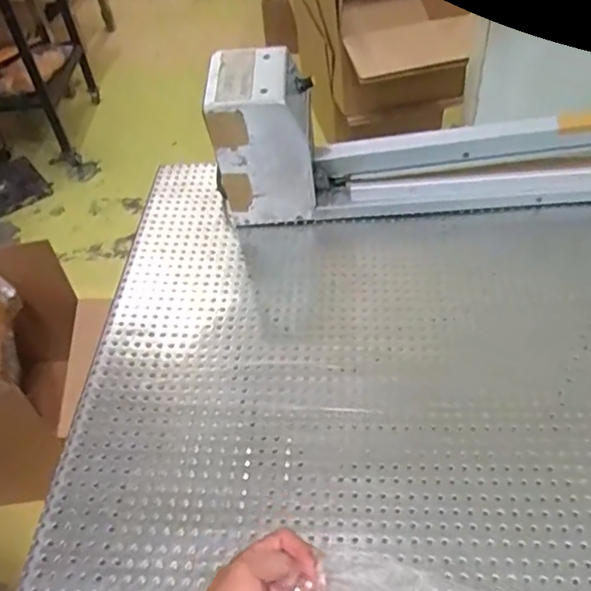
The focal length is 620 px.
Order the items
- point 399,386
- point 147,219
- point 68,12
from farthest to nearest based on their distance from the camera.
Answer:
point 68,12
point 147,219
point 399,386

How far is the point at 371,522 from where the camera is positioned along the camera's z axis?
55.2cm

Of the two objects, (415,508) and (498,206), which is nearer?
(415,508)

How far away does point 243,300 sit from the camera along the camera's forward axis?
2.416 ft

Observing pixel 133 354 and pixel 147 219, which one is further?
pixel 147 219

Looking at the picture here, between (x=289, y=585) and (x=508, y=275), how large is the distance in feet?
1.44

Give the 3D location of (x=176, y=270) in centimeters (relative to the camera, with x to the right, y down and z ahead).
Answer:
(-14.9, -3.2, 77.9)

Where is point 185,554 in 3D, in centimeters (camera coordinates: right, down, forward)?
(-9.6, 22.5, 54.0)

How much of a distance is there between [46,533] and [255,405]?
222 millimetres

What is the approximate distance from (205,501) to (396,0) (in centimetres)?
174.7

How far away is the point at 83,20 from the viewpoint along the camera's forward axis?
2.36 m

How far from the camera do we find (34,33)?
2043 millimetres

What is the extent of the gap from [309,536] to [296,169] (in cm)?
39.9

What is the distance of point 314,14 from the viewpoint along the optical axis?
1848 millimetres

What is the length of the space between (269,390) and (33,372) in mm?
1156

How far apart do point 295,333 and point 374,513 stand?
8.57 inches

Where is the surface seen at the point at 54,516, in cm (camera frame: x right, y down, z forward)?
(-21.7, 19.9, 55.9)

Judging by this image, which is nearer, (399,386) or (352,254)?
(399,386)

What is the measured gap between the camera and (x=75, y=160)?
7.027 feet

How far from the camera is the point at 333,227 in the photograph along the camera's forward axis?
0.80 meters

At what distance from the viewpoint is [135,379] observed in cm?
65.8

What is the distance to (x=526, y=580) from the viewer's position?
20.03 inches

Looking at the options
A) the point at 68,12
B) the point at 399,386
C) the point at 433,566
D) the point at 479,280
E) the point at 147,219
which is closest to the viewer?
the point at 433,566
